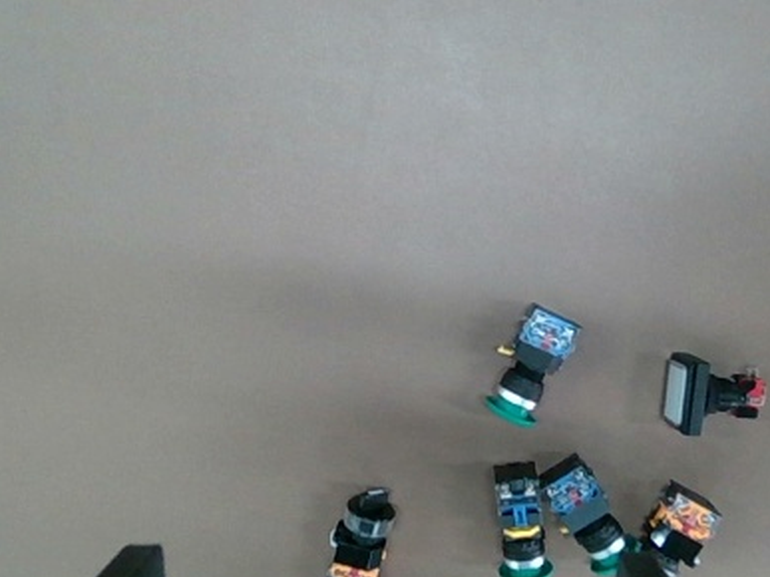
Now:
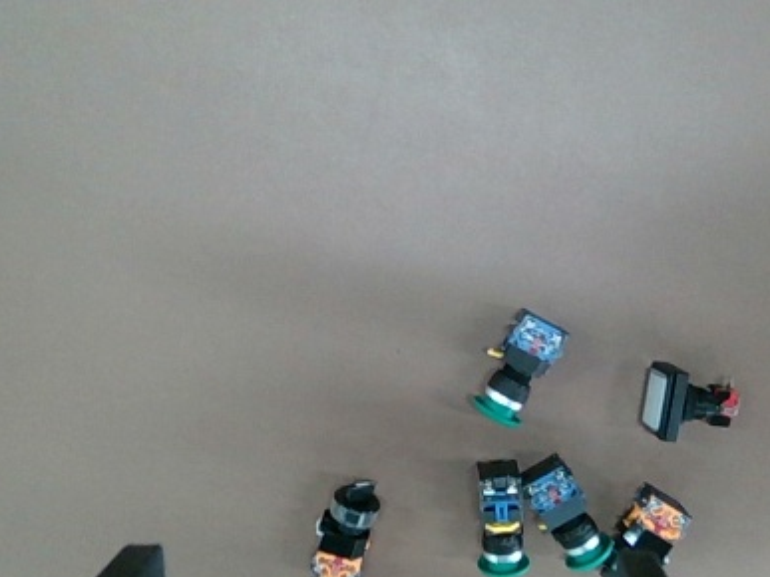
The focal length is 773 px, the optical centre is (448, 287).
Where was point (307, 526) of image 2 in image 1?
[321, 537]
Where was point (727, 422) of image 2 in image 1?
[753, 413]
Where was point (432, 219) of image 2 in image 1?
[435, 216]
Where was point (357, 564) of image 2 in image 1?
[373, 574]
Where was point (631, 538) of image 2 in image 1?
[658, 539]
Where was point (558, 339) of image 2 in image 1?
[570, 333]
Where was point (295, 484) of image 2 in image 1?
[307, 494]
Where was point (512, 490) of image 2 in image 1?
[530, 492]
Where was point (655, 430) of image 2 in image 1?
[678, 425]
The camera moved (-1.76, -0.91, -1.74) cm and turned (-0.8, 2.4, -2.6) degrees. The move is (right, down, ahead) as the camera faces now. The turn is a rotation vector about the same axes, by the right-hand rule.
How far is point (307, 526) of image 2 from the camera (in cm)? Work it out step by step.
In image 1: (321, 537)
Lens distortion: small
Corrected for the turn = (321, 537) rotated by (0.8, -2.4, 2.6) degrees = (277, 520)
Parallax in x = 277 - 307 = -30 px
Pixels from centre = 277 - 448 = -171 px
Depth = (focal length · move right - pixels from centre · move ahead) / parallax = (773 · (-1.76) - (-171) · (-1.74)) / (-30) = (-1360.48 - 297.54) / (-30) = -1658.02 / (-30) = 55.3 cm
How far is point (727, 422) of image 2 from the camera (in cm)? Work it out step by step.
In image 1: (753, 413)
Lens distortion: small
Corrected for the turn = (753, 413) rotated by (0.8, -2.4, 2.6) degrees = (710, 413)
Parallax in x = 710 - 727 = -17 px
Pixels from centre = 710 - 448 = 262 px
Depth = (focal length · move right - pixels from centre · move ahead) / parallax = (773 · (-1.76) - 262 · (-1.74)) / (-17) = (-1360.48 - (-455.88)) / (-17) = -904.6 / (-17) = 53.2 cm
